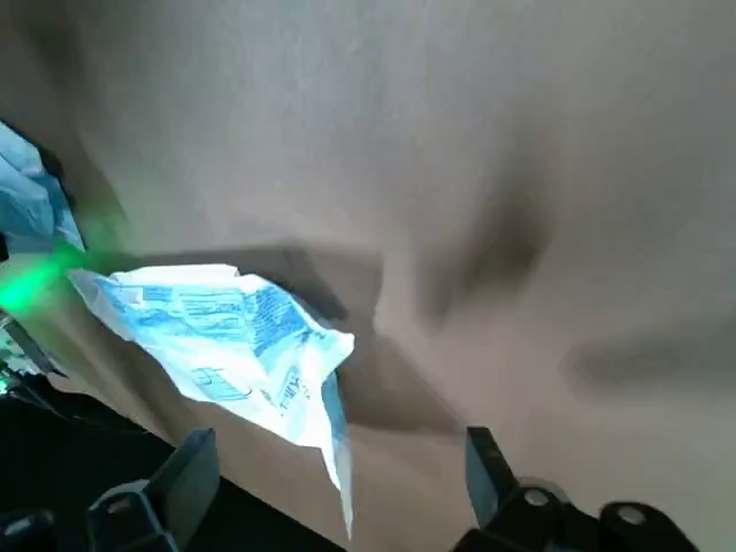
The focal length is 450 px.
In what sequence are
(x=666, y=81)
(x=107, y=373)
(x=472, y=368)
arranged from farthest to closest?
(x=107, y=373), (x=472, y=368), (x=666, y=81)

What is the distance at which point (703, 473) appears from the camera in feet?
0.526

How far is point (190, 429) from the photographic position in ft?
1.682

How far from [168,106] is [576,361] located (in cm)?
16.9

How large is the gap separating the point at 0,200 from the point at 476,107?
10.18 inches

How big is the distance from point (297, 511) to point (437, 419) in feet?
1.341

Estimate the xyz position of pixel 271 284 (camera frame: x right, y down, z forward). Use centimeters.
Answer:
(-3.9, 0.3, 18.0)

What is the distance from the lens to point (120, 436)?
67.6 centimetres

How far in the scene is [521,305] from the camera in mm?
146

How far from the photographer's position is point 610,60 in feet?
0.293

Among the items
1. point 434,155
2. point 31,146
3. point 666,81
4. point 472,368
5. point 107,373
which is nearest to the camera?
point 666,81

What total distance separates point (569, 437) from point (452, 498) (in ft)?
0.435

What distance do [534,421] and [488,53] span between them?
0.484 feet

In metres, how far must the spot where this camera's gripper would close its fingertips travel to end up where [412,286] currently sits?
0.057

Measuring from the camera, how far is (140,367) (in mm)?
430

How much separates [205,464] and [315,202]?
0.297 ft

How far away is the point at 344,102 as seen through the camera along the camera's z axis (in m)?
0.124

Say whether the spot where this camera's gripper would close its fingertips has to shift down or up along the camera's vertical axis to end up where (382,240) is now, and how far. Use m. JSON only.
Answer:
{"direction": "up", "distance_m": 0.067}

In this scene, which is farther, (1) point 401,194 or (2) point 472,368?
(2) point 472,368

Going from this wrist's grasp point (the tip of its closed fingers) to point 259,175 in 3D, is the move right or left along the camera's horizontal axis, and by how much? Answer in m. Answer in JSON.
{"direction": "left", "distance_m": 0.031}

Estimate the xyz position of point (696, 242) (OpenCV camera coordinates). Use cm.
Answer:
(7.8, -0.9, 10.6)

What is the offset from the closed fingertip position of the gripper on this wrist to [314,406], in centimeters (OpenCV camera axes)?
(-1.9, 1.0, 6.7)

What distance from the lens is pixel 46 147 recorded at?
0.221 m

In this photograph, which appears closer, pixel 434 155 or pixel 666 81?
pixel 666 81

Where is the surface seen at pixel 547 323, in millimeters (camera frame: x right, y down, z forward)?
(59, 15, 146)

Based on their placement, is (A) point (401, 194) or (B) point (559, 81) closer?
(B) point (559, 81)

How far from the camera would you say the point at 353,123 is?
12.8 centimetres
